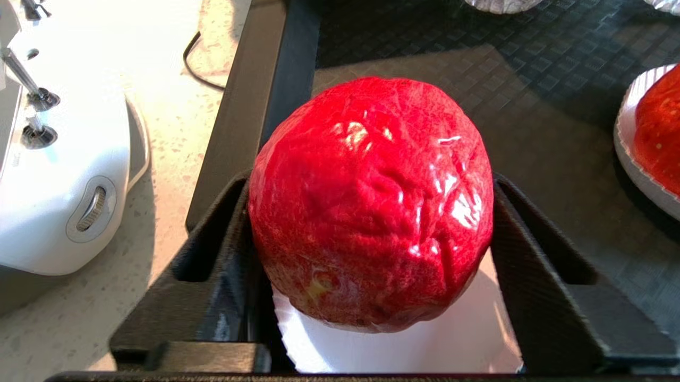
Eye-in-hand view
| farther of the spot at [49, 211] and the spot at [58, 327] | The spot at [58, 327]. |
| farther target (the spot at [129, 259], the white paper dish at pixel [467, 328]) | The spot at [129, 259]. |
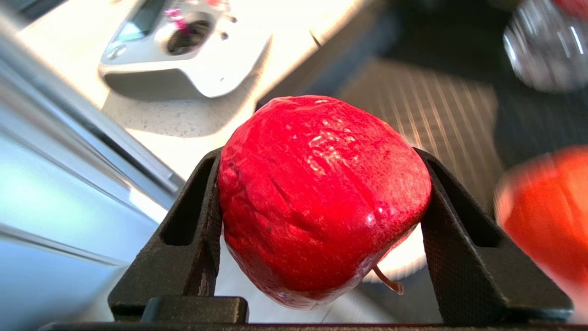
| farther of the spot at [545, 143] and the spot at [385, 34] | The spot at [385, 34]. |
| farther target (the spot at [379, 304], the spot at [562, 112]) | The spot at [562, 112]. |
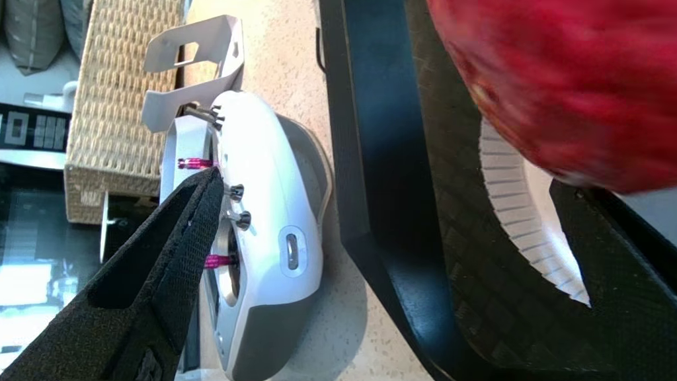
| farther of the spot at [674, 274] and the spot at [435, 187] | The spot at [435, 187]. |
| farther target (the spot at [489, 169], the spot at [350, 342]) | The spot at [350, 342]. |
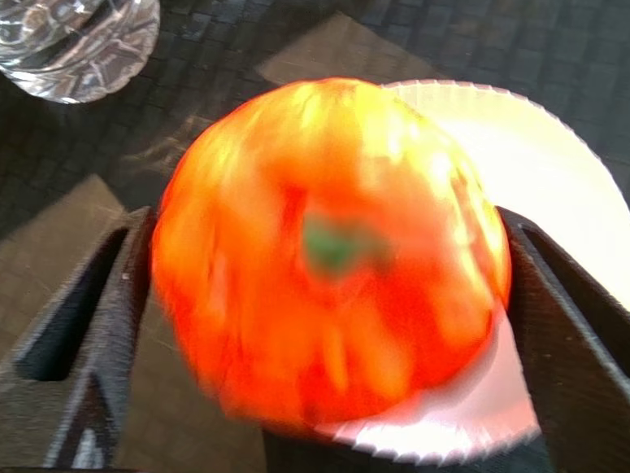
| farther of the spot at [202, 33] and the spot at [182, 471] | The spot at [202, 33]. |
